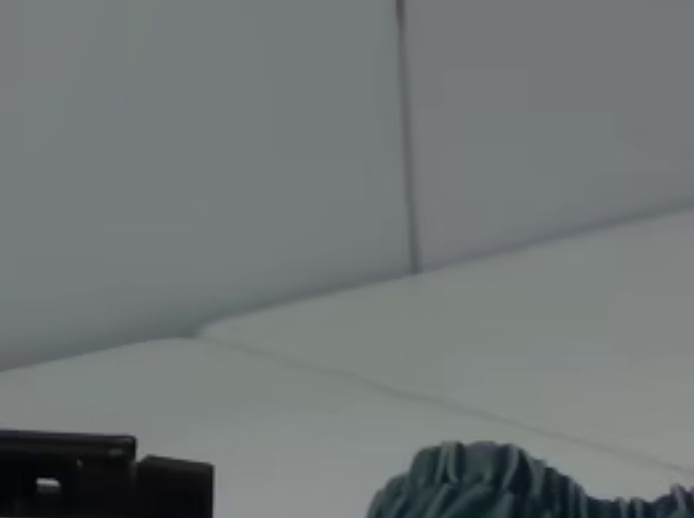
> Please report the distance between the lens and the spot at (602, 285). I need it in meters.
Maybe 1.030 meters.
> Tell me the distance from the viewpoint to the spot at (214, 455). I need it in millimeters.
Maybe 740 millimeters.
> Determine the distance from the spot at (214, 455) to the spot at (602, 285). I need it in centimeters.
approx 37.2 centimeters
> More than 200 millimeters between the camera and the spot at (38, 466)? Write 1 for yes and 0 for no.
1
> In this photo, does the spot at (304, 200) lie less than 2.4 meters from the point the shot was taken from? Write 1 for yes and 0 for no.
1
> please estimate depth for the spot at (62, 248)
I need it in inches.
37.7 inches.
